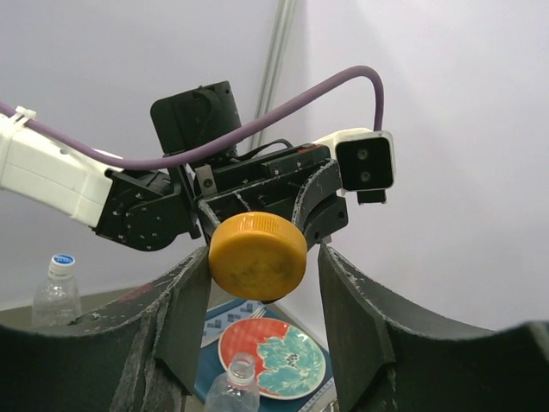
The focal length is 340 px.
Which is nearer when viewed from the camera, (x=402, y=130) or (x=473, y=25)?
(x=473, y=25)

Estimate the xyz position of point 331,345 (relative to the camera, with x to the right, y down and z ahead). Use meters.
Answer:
(0.020, 0.048, 0.116)

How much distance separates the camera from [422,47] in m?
0.63

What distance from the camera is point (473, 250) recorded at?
22.57 inches

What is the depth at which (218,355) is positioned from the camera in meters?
0.63

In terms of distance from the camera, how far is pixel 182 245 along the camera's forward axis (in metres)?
0.95

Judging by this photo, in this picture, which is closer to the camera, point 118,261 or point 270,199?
point 270,199

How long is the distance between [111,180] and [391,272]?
22.69 inches

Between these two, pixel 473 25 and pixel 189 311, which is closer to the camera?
pixel 189 311

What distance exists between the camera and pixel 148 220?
28.0cm

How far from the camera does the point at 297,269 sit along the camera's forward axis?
0.13m

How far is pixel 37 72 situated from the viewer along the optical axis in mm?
609

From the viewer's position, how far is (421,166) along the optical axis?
0.64 m

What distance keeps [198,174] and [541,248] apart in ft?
1.78

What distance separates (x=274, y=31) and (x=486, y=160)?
611 millimetres

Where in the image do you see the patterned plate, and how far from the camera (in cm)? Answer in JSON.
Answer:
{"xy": [283, 358], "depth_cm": 68.6}

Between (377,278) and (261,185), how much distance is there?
56.5cm

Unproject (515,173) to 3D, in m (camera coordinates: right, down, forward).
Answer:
(0.380, -0.052, 0.528)
